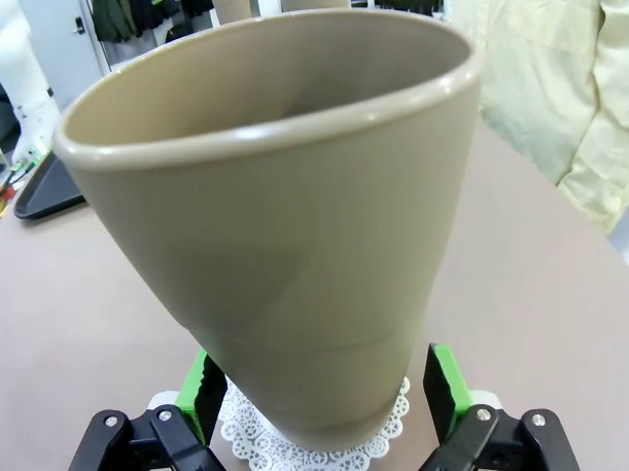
What's the z-distance of point column 491, row 227 from the camera? No need to be exact. Tell me briefly.

About 242 mm from the camera.

Using depth, how far is the coaster seen at column 316, row 464 from point column 147, row 393? No need to be exact. Tell me briefly.

The distance is about 103 mm.

From the camera's point of view, is the coaster seen at column 316, row 464 or the cup seen at column 283, row 226 farther away? Tell me briefly.

The coaster.

Farther one, point column 308, row 63 or point column 147, row 393? Tell me briefly.

That's point column 147, row 393.

Who's farther from the camera here, point column 134, row 44 or point column 367, row 349? Tell me briefly.

Point column 134, row 44 sits farther back.

Based on this photo, what's the distance between point column 134, row 44 and the cup seen at column 283, row 226? No need to be exact. Tell me briefly.

Best guess: 4314 mm.

farther from camera: point column 123, row 274 or point column 415, row 422? Tell me briefly.

Looks like point column 123, row 274.

what is distance between point column 491, row 227 and point column 415, row 422
No need to be exact. Tell me briefly.

148 mm or so.

